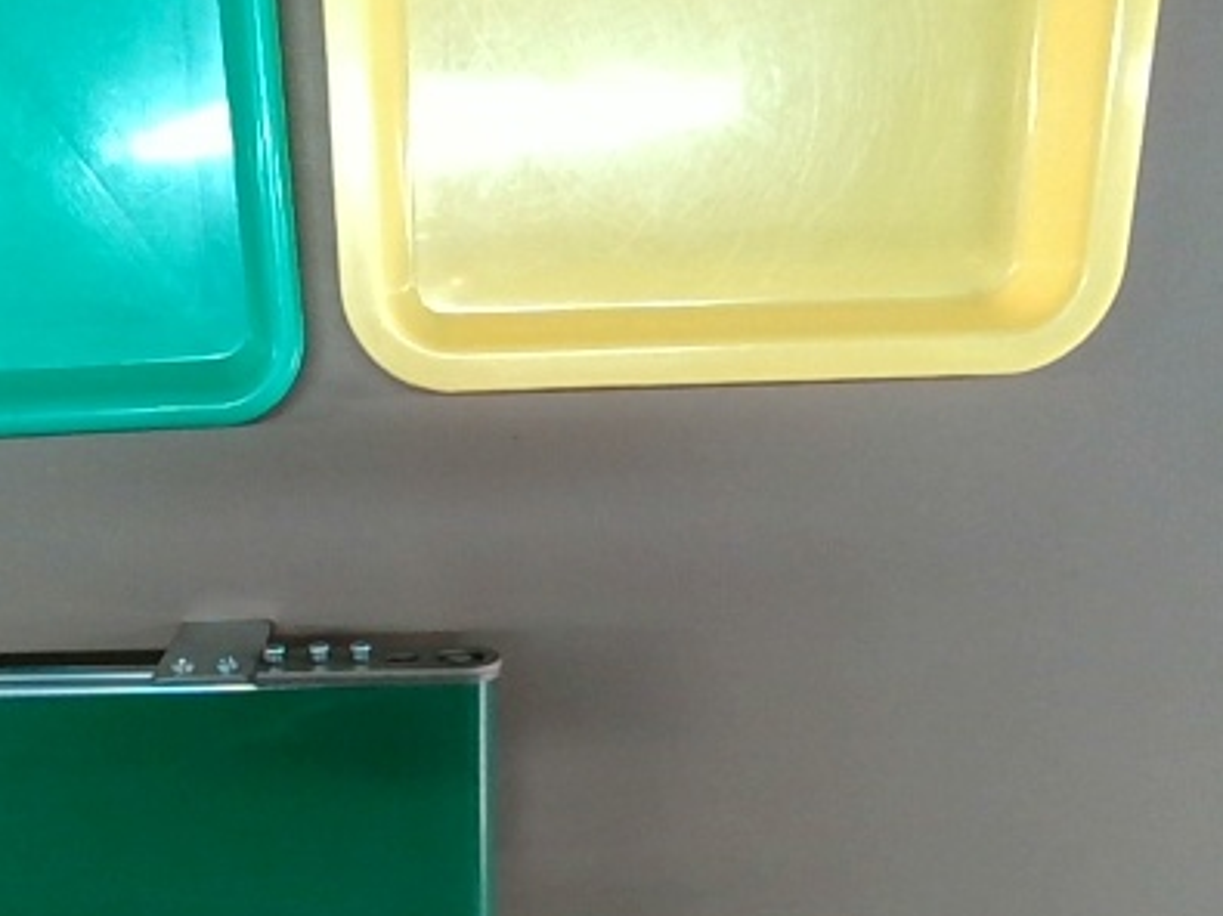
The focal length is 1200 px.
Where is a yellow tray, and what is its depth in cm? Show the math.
Location: (757, 119)
Endpoints: (332, 133), (1140, 133)
Size in the image = 1140 - 332 = 808 px
True size ≈ 26.7 cm
Depth = focal length × true size / size in the image = 1200 × 26.7 / 808 = 39.7 cm
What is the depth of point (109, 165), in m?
0.41
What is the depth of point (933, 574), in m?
0.46
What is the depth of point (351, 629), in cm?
46.2
